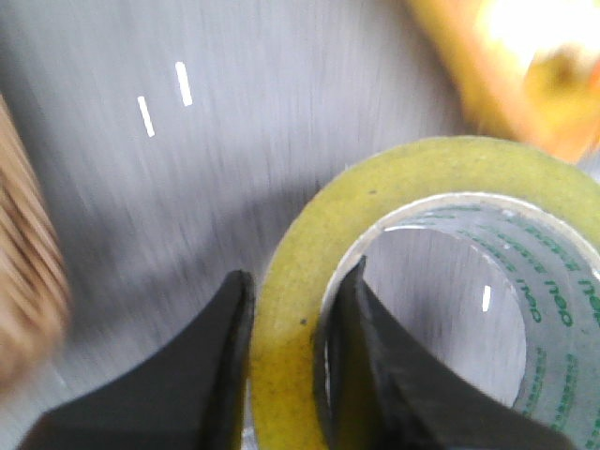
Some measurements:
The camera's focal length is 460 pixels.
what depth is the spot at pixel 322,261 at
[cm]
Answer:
11.0 cm or so.
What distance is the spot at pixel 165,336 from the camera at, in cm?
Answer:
19.9 cm from the camera.
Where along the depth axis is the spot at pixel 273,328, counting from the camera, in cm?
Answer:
The depth is 10.8 cm.
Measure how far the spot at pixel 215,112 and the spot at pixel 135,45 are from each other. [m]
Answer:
Roughly 0.050 m.
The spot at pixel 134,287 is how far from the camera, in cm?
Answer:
Close to 20.1 cm.
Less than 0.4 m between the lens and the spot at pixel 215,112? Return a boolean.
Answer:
True
